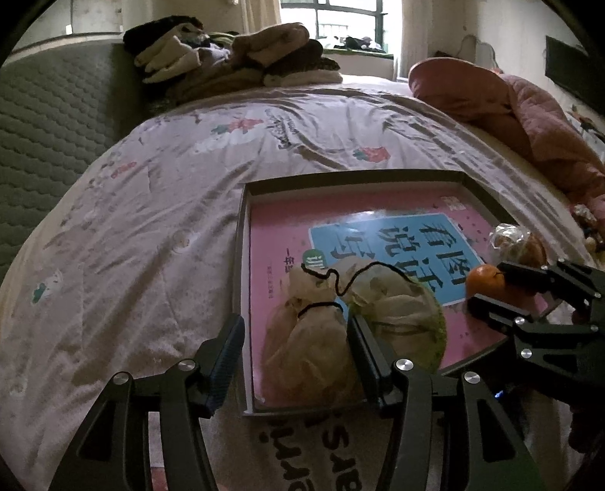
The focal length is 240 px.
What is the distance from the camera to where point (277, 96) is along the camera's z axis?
2.077 feet

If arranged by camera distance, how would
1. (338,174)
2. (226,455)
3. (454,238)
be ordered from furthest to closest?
(338,174), (454,238), (226,455)

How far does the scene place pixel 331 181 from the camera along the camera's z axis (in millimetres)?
264

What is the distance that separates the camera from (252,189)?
255mm

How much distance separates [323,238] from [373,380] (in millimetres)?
164

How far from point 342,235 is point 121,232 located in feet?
0.89

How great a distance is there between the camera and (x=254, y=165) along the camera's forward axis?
0.33 metres

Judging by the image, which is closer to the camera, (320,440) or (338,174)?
(320,440)

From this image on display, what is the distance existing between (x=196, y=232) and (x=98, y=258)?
0.14m

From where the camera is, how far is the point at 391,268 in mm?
127

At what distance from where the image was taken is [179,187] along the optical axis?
29.9 centimetres

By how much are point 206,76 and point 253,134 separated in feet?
2.67

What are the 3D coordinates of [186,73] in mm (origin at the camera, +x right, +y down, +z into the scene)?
(-535, -817, 794)

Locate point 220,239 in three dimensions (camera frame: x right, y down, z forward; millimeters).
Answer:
(-82, -6, 228)

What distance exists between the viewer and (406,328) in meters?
0.11

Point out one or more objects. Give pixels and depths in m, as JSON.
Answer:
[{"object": "floral bedspread", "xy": [149, 225], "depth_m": 0.245}]

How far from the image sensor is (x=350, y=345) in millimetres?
96

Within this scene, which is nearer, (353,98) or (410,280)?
(410,280)
